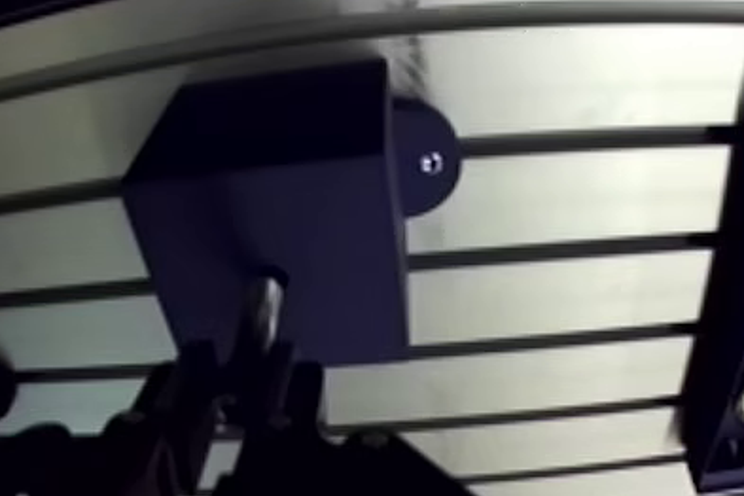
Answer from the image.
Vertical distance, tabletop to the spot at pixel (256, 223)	70 mm.
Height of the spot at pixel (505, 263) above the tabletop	0 mm.
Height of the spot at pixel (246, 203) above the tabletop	70 mm.
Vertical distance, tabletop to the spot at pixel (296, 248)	70 mm.
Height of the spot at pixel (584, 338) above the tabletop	0 mm.
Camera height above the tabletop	235 mm.
